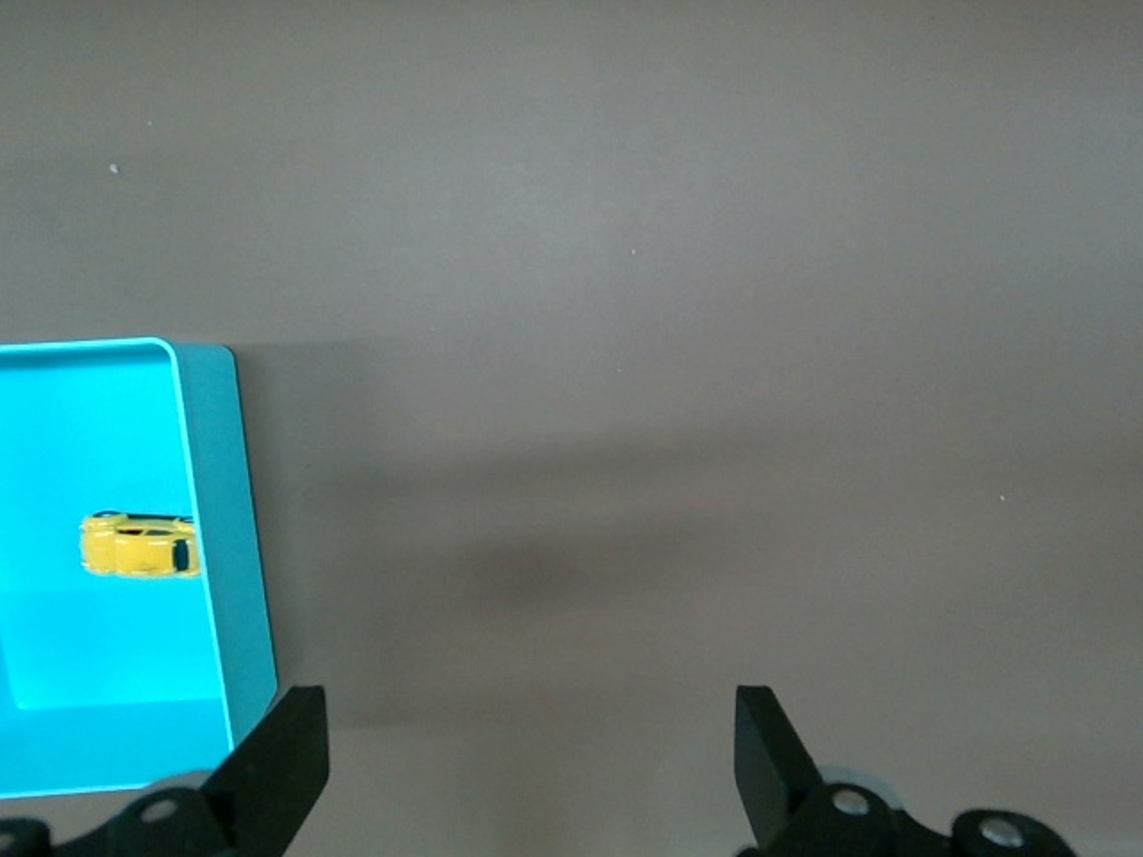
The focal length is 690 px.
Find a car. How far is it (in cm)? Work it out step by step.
Location: (141, 545)
Endpoints: (141, 515), (141, 577)
Size in pixels = 577 - 515 = 62 px
Physical size: about 5.0 cm
Depth = focal length * physical size / size in pixels = 690 * 5.0 / 62 = 55.6 cm
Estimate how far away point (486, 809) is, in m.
0.623
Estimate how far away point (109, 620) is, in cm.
58.4
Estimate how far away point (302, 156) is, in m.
0.520
